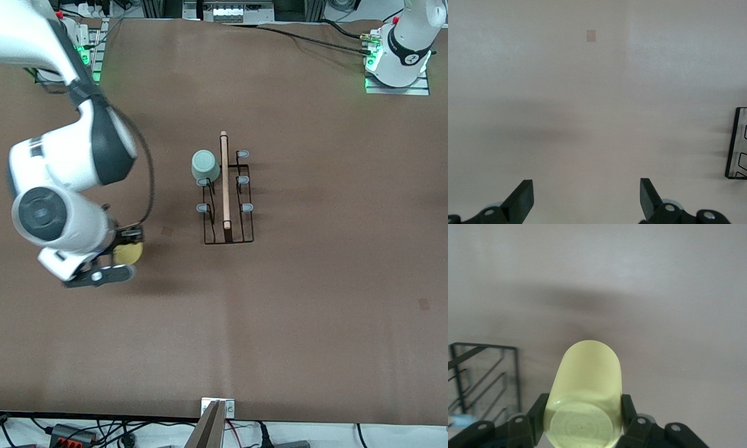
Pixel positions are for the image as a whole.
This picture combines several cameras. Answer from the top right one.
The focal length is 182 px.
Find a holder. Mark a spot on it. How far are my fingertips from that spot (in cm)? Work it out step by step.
Where the fingertips would meet: at (587, 182), depth ≈ 16.4 cm
Holder: at (731, 145), depth ≈ 54.2 cm
Ahead = object depth - fingertip depth = 54.2 - 16.4 = 37.8 cm
Right of the fingertips ≈ 41.2 cm
Down from the fingertips ≈ 3.3 cm
Straight-line distance = √(ahead² + right² + down²) = √(37.8² + 41.2² + 3.3²) = 56.0 cm
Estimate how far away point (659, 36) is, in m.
0.480
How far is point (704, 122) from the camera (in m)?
0.530
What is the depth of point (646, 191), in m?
0.126
